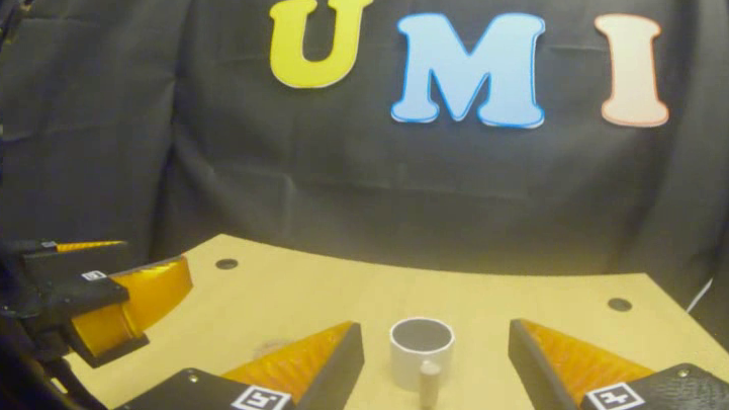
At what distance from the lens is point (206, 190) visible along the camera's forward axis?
959 millimetres

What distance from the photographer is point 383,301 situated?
59.5cm

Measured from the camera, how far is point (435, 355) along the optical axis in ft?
1.084

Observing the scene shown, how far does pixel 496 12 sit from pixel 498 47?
0.107m

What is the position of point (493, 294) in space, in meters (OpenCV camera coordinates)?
(0.249, 0.210, 0.595)

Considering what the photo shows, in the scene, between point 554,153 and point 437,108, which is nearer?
point 554,153

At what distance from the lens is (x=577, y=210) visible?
0.610 meters

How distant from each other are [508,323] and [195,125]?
3.526 feet

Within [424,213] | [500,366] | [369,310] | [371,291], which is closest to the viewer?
[500,366]

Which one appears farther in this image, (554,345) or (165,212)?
(165,212)

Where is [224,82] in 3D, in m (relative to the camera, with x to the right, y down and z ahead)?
(-0.462, -0.408, 0.891)

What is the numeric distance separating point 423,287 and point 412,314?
0.105 m

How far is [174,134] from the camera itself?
952 mm

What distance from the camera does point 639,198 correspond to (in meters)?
0.540

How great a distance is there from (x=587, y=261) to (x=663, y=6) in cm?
78.7

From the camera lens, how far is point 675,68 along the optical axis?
424mm

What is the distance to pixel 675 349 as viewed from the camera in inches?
11.71
